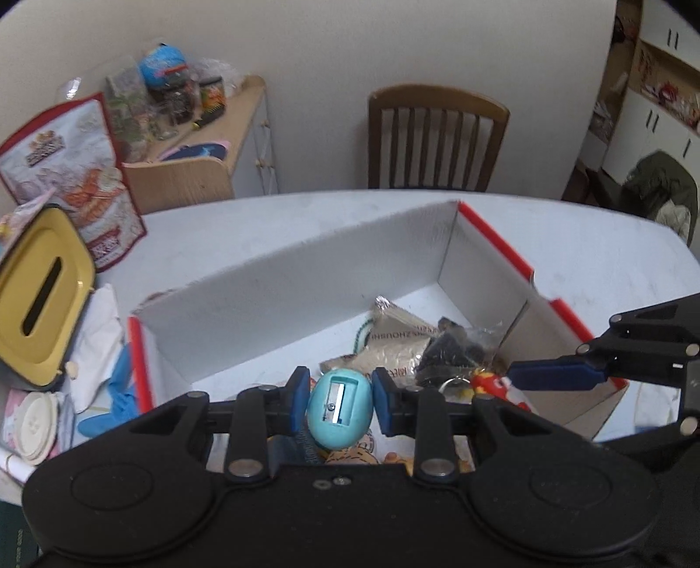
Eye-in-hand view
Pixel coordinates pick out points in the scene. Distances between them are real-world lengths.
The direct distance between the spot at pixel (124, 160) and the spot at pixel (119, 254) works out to 23.4 cm.
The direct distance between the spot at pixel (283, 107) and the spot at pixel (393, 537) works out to 109.8 cm.
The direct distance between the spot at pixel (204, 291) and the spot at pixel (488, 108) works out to 99.7 cm.
